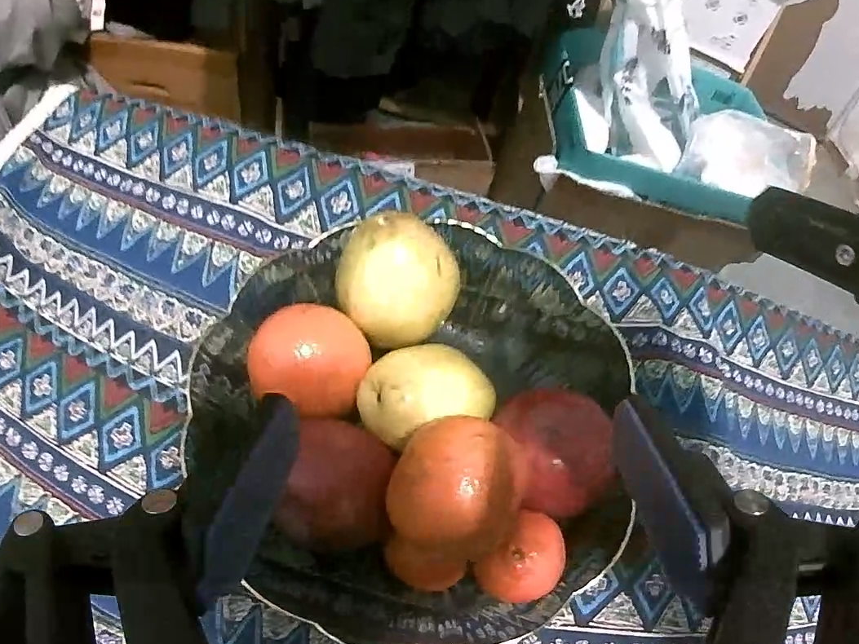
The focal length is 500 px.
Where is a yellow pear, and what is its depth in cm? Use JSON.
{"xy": [409, 387], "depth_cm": 23.1}
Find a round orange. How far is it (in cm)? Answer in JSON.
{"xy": [309, 355], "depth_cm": 23.7}
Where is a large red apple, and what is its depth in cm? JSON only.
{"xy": [559, 428], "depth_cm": 22.6}
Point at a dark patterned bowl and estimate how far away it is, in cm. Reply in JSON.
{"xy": [518, 318], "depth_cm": 32.3}
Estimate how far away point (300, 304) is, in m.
0.260
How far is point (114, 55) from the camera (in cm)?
66.5
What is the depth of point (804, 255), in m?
0.104
